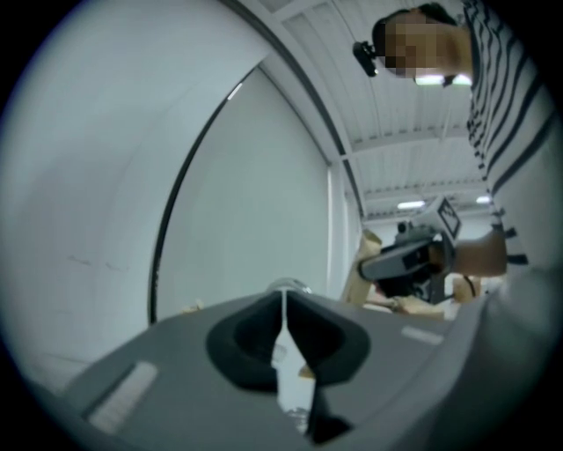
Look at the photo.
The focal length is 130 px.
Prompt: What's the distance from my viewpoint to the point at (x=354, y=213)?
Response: ~2443 millimeters

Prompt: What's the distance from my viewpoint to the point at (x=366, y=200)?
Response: ~2974 millimeters

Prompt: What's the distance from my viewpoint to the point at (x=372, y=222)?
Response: ~3833 millimeters

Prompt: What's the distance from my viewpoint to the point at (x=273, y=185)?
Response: ~747 millimeters

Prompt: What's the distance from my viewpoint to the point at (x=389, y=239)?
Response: ~3605 millimeters

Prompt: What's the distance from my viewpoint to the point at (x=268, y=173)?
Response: ~722 millimeters

